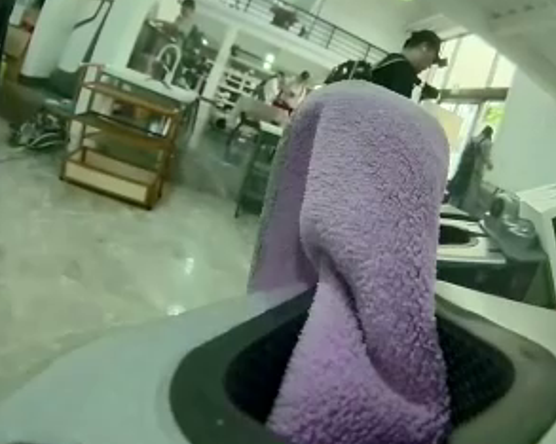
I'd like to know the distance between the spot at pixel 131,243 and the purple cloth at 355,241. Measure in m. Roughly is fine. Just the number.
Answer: 1.8
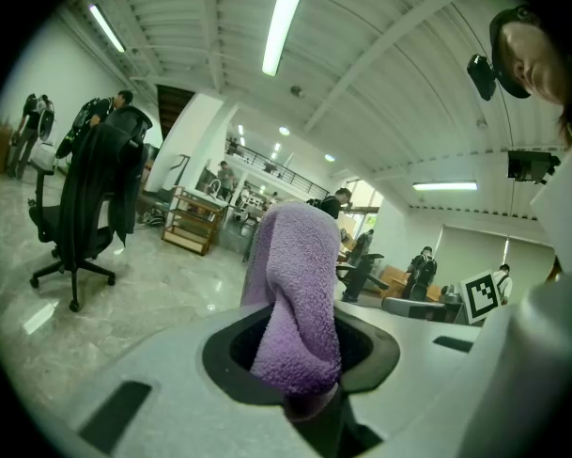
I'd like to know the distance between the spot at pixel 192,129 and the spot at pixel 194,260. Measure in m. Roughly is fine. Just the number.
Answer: 2.9
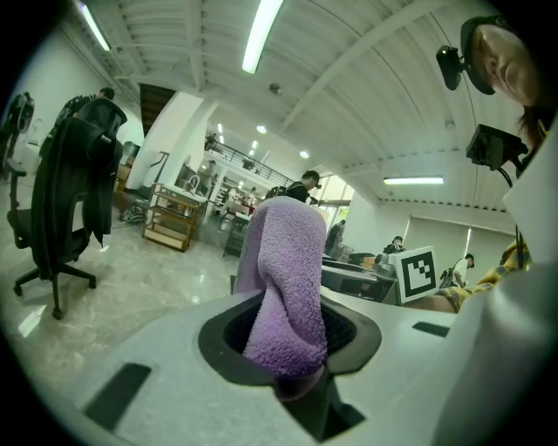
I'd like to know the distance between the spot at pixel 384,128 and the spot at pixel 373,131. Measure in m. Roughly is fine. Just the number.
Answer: 0.2
